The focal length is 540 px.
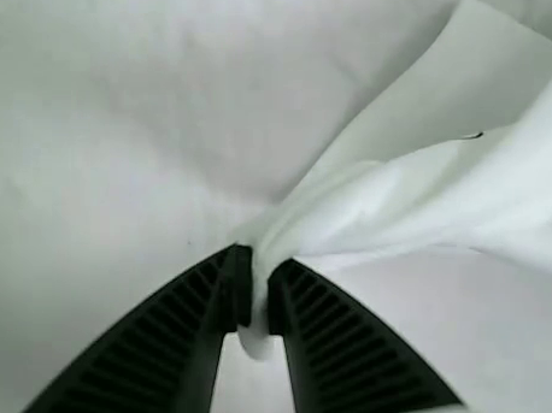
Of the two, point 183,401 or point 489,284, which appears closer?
point 183,401

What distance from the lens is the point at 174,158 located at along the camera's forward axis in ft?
0.682

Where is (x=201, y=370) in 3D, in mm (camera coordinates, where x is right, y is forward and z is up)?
(-14, 103, -31)

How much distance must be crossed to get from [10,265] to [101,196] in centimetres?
5.2

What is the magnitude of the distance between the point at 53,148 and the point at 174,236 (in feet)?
0.187

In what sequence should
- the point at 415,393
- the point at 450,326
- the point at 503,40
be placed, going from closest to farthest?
the point at 415,393
the point at 503,40
the point at 450,326

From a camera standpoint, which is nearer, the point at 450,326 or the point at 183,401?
the point at 183,401

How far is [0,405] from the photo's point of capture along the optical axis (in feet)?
0.836

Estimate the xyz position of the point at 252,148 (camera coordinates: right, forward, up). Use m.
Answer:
(-0.009, 0.204, 0.022)

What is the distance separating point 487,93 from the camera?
183mm

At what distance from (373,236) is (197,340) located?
71 mm

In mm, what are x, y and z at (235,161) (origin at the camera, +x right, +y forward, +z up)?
(-15, 207, 17)

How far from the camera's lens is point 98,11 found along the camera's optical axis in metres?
0.191

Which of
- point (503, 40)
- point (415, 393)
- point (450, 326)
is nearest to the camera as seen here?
point (415, 393)

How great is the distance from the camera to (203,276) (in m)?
0.123

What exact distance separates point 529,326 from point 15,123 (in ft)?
0.714

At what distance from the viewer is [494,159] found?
155 millimetres

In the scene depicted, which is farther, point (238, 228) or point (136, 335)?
point (238, 228)

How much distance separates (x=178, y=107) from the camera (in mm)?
201

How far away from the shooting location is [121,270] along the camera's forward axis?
22.6 centimetres

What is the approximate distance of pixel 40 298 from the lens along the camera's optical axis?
234mm

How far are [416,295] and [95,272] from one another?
0.431 feet

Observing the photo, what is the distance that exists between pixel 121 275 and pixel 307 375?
14.9cm
